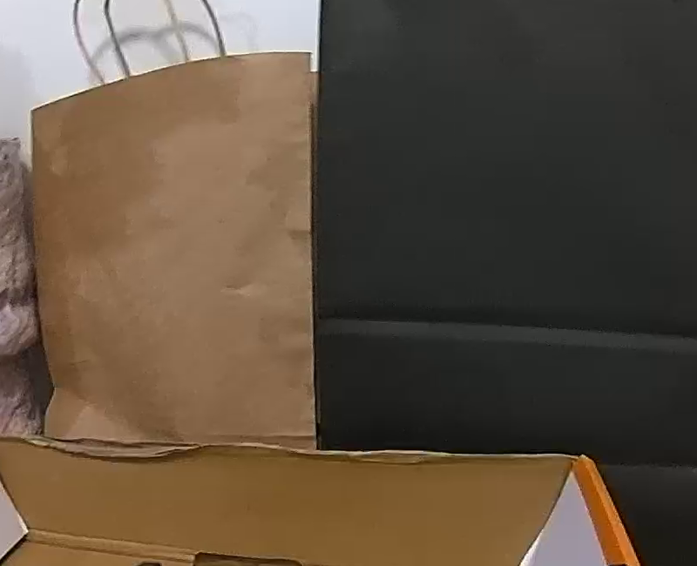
Find the depth of point <180, 293>. I need it in meters. Format: JSON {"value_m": 0.362}
how much further back is point <165, 192> compared to point <486, 528>
I need it in meters. Format: JSON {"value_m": 0.080}
Need the farther of point <251, 119> and point <598, 299> from the camera. Format: JSON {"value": "point <251, 119>"}
Checking: how far is point <454, 199> from my camera right now? I need it in meters. Format: JSON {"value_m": 0.283}
How far apart are point <598, 299> and point <180, 293> in real space, point to point? I need it in meters. Format: JSON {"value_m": 0.224}
